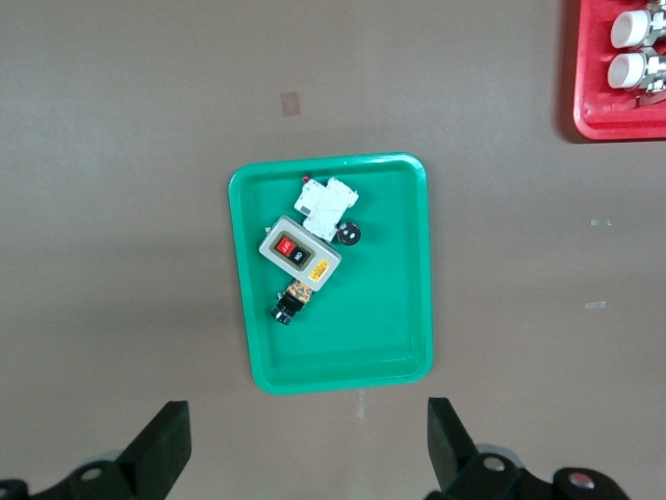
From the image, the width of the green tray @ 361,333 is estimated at 10.2 inches.
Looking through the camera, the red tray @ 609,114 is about 21.8 inches away.
